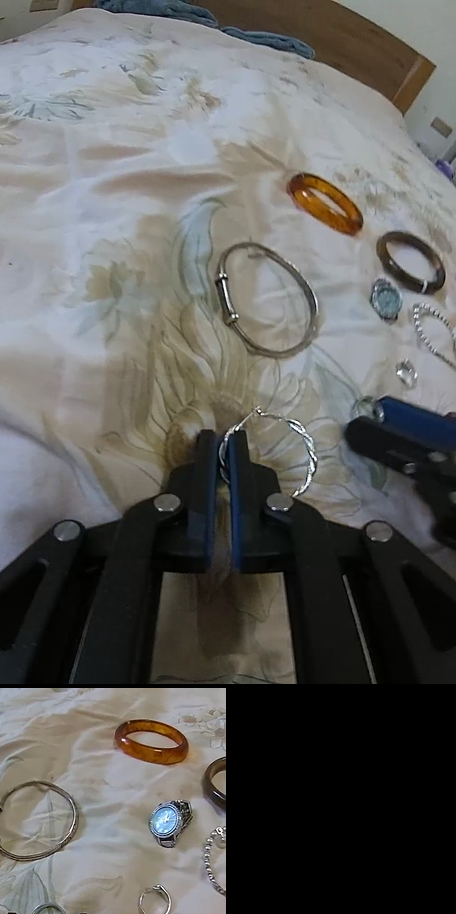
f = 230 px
**Which is at less depth: the surface at column 132, row 725 or the surface at column 110, row 836?**
surface at column 110, row 836

**Depth estimate for the surface at column 201, row 742, please. (Unit: centimeters)**
23.6

**Quick one: depth of the surface at column 122, row 705 in centimeters?**
27.1

**I need the actual distance from the surface at column 212, row 776 to the surface at column 122, row 705, not the on-screen one. (Unit: centimeters)**
13.9

**So how far away from us is the surface at column 99, row 823 in this picture in centimeters?**
16.0

**Do you think the surface at column 212, row 776 or the surface at column 200, row 812 is closer to the camera?**
surface at column 200, row 812

**How far is the surface at column 200, row 812 to the surface at column 201, row 742 in centimeters?**
10.5

